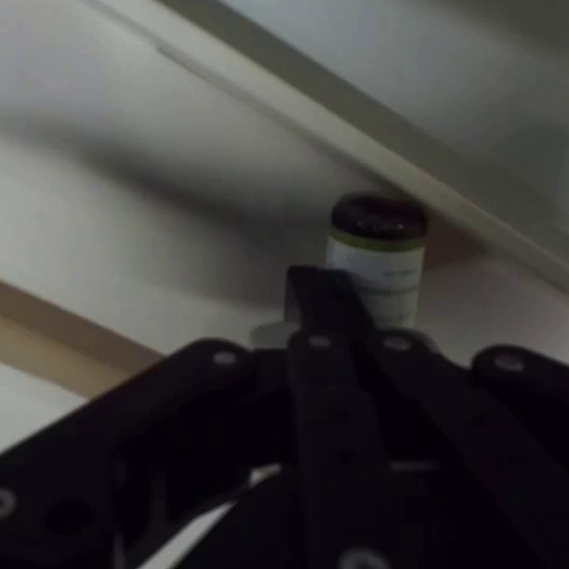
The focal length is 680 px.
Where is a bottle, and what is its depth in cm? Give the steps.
Location: (377, 223)
Opposite edges: (327, 254), (422, 266)
Size in the image = sqrt((422 - 327)**2 + (266 - 254)**2) = 96 px
Physical size ~ 2.4 cm
Depth = focal length * physical size / size in the image = 680 * 2.4 / 96 = 17.0 cm
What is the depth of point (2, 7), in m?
0.158
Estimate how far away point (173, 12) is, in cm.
15.3
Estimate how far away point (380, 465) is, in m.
0.088
